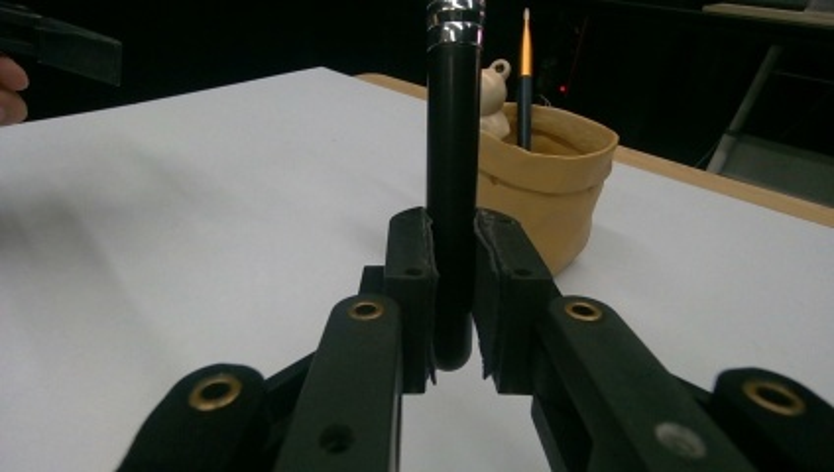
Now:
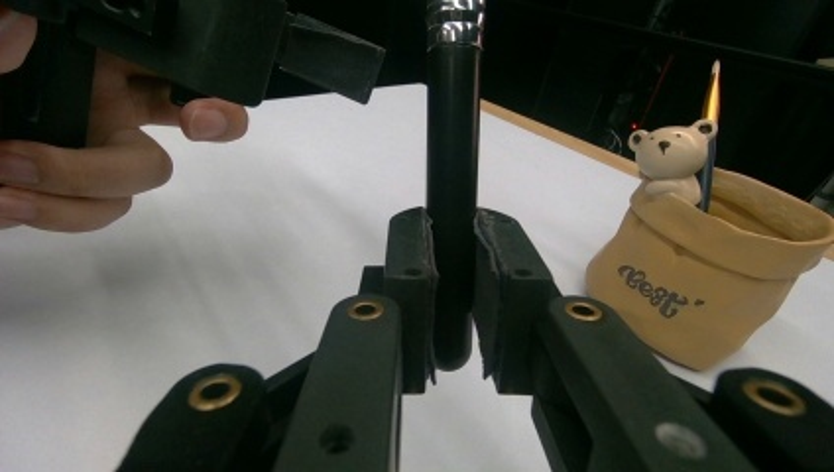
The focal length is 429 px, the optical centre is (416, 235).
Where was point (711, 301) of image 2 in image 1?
[525, 221]
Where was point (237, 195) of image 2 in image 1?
[115, 194]
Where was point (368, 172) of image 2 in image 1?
[255, 156]
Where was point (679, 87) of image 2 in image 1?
[597, 46]
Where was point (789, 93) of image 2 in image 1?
[692, 41]
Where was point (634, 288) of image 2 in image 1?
hidden
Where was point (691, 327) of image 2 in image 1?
hidden
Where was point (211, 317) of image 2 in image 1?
[75, 305]
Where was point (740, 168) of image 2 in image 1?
[659, 116]
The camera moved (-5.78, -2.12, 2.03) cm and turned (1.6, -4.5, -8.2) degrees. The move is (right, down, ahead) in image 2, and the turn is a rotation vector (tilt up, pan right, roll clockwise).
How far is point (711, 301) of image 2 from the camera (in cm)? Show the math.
In image 1: (525, 221)
Lens distortion: small
With the camera's turn undone = (525, 221) rotated by (-1.6, 4.5, 8.2) degrees = (562, 251)
Disparity in x = 562 - 711 = -149 px
Pixels from centre = 562 - 416 = 146 px
Depth = (focal length · move right - pixels from centre · move ahead) / disparity = (429 · (-5.78) - 146 · 2.03) / (-149) = (-2479.62 - 296.38) / (-149) = -2776 / (-149) = 18.6 cm
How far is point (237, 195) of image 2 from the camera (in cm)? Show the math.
In image 1: (115, 194)
Lens distortion: small
With the camera's turn undone = (115, 194) rotated by (-1.6, 4.5, 8.2) degrees = (171, 170)
Disparity in x = 171 - 237 = -66 px
Pixels from centre = 171 - 416 = -245 px
Depth = (focal length · move right - pixels from centre · move ahead) / disparity = (429 · (-5.78) - (-245) · 2.03) / (-66) = (-2479.62 - (-497.35)) / (-66) = -1982.27 / (-66) = 30.0 cm
